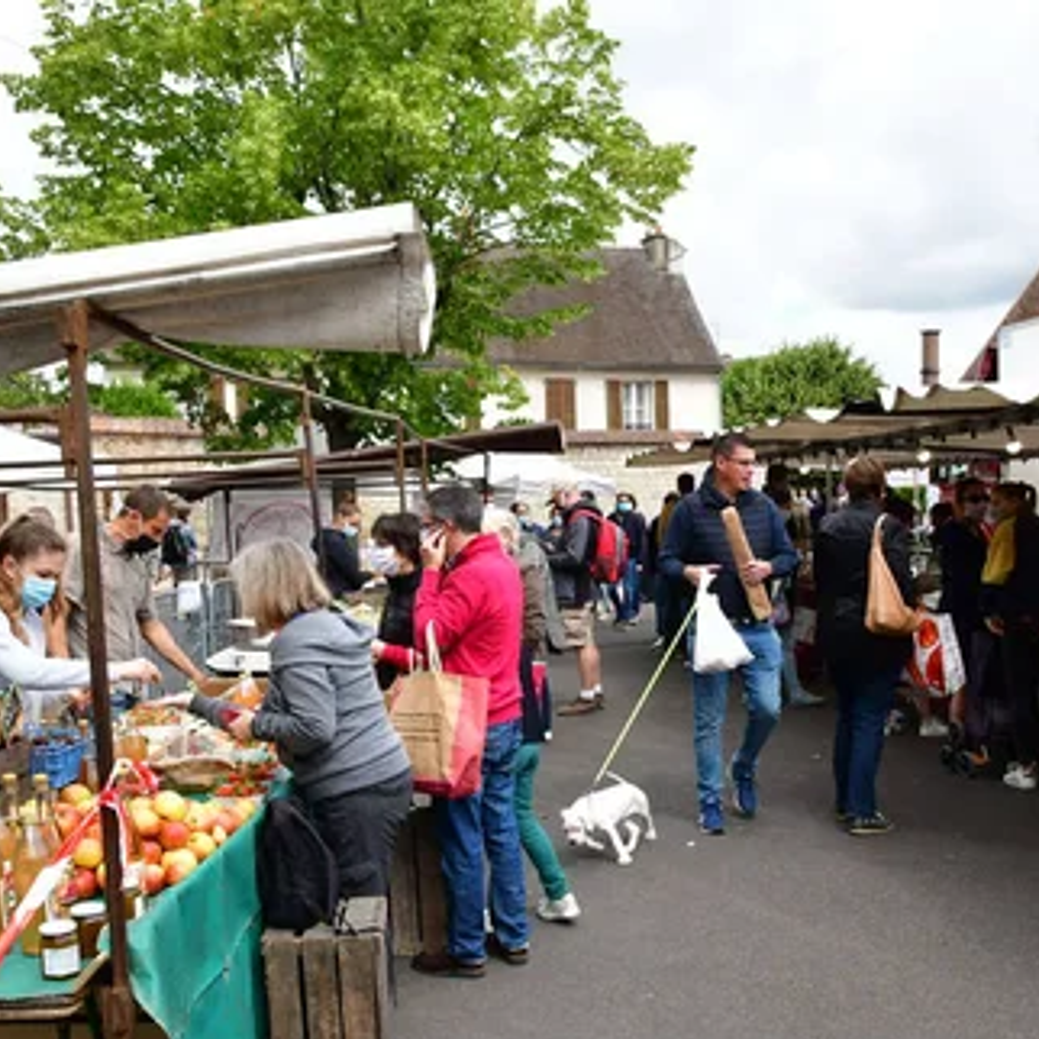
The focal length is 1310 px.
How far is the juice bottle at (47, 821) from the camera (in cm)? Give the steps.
Endpoints: (36, 773), (52, 857)
Actual size: about 25.3 cm
Size in the image = sqrt((52 - 36)^2 + (857 - 773)^2) = 86 px
Distance from the camera = focal length * actual size / size in the image = 1310 * 25.3 / 86 = 385.4 cm
